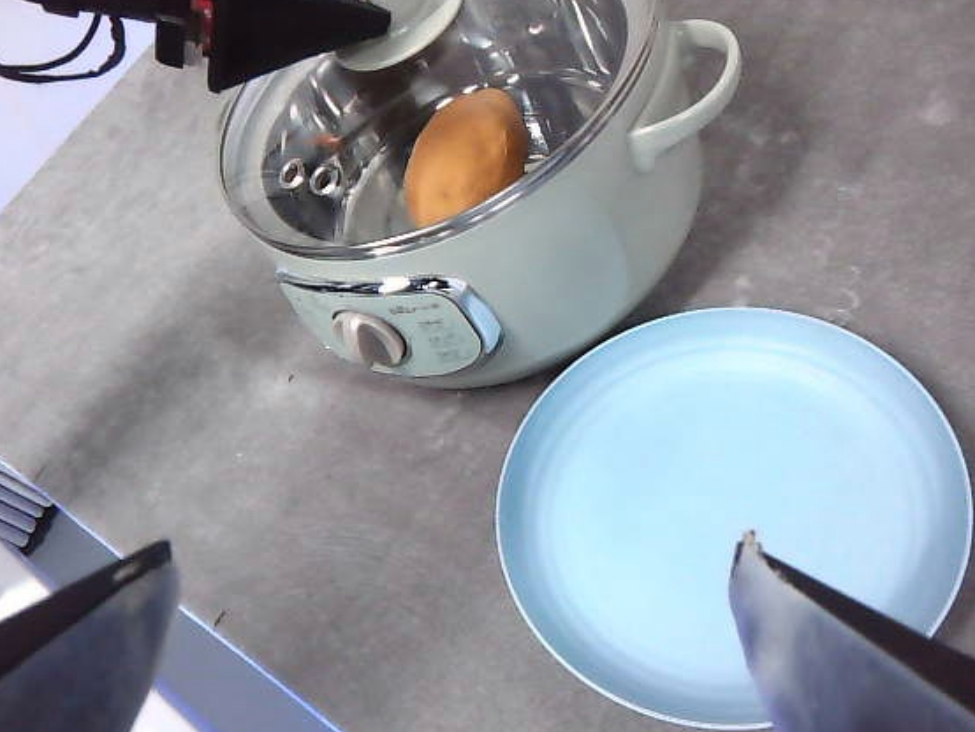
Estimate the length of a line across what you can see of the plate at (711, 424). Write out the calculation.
Real size ≈ 20.1 cm
Opposite edges: (529, 622), (930, 396)
Size in pixels = √((930 − 529)² + (622 − 396)²) = 460 px
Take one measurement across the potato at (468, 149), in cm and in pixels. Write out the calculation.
Real size ≈ 7.5 cm
Opposite edges: (405, 187), (522, 118)
Size in pixels = √((522 − 405)² + (187 − 118)²) = 136 px
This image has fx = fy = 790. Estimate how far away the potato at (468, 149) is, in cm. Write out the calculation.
Depth = focal length × real size ÷ size in pixels = 790 × 7.5 ÷ 136 = 43.6 cm
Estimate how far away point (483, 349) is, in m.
0.385
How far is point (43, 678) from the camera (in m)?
0.093
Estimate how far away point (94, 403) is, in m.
0.590
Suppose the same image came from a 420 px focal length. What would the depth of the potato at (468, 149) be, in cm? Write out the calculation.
Depth = focal length × real size ÷ size in pixels = 420 × 7.5 ÷ 136 = 23.2 cm
